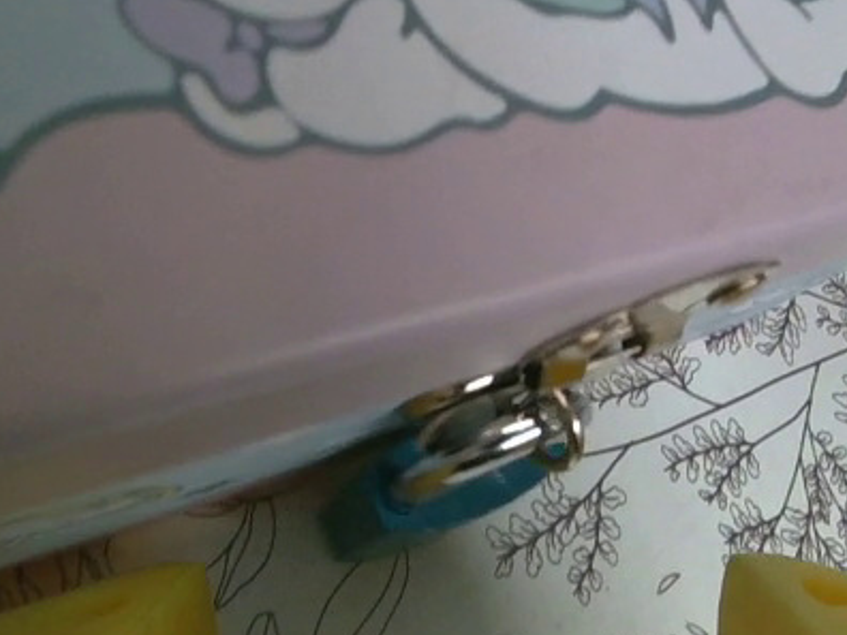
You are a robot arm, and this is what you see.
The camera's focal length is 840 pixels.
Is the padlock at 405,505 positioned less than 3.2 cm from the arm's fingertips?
yes
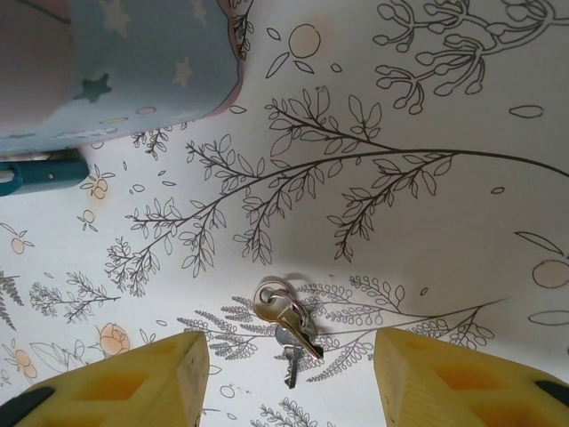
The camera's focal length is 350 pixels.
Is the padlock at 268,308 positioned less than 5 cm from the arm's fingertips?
yes
